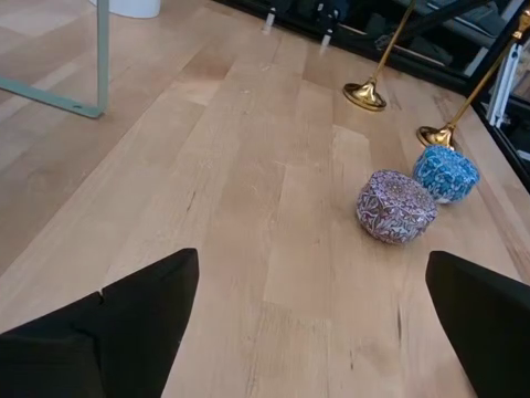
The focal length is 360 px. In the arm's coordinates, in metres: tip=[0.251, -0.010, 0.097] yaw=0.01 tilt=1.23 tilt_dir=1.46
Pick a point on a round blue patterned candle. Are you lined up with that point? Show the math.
Round blue patterned candle: pixel (445, 171)
Where the gripper would land if lowered vertically: below the image
Offset right in the image ≈ 0.194 m
Offset up in the image ≈ 0.227 m
Image right, in the arm's axes = (cos(yaw), sin(yaw)) = (cos(0.01), sin(0.01)) = (1.000, 0.010)
Image up, in the arm's axes = (-sin(yaw), cos(yaw)) = (-0.010, 1.000)
Move = offset right * image right + offset up * image up = 0.194 * (1.000, 0.010) + 0.227 * (-0.010, 1.000) = (0.192, 0.229) m
Target = tip + move = (0.251, -0.010) + (0.192, 0.229) = (0.443, 0.219) m
Distance to move = sqrt(0.192^2 + 0.229^2) = 0.299 m
Lined up (within 0.02 m)? 0.299 >= 0.02, so no
